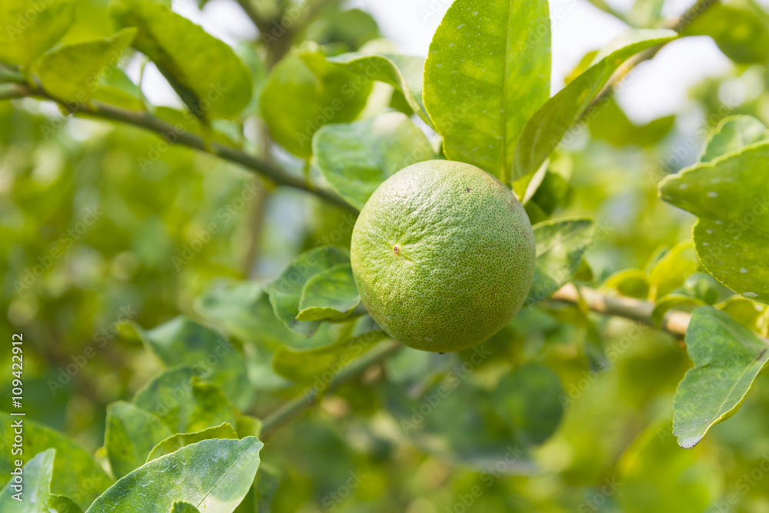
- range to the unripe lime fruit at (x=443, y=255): 254 millimeters
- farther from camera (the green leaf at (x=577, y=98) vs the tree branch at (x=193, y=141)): the tree branch
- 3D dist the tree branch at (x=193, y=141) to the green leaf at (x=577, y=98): 151 millimeters
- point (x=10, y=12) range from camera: 307 millimeters
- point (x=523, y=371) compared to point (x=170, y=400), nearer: point (x=170, y=400)
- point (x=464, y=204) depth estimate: 255 millimeters
